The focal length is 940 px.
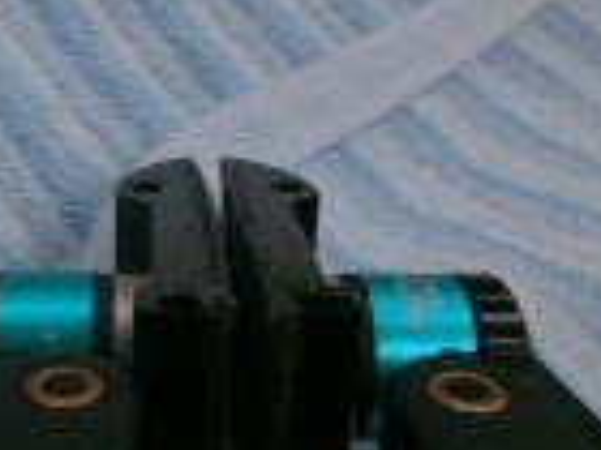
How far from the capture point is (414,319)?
0.086 meters

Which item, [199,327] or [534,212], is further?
[534,212]

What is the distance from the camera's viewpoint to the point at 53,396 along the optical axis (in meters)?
0.068

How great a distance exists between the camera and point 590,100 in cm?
20.3

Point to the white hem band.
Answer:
[474, 23]

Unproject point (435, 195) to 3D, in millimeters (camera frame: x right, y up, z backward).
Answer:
(23, 5, -171)

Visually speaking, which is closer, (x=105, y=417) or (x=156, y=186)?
(x=105, y=417)

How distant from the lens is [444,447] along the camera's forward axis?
0.069 m

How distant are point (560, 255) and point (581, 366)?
0.088ft

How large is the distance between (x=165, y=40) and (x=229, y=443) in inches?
3.66

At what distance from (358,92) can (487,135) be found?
27 millimetres

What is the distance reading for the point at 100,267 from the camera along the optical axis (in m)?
0.120

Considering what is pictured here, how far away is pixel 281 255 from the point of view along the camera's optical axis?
88mm

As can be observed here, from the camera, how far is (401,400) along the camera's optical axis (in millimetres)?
74

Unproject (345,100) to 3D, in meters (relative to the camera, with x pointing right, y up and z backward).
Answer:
(0.007, 0.023, -0.175)

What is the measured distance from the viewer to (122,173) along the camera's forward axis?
0.457 ft

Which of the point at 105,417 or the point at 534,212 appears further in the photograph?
the point at 534,212
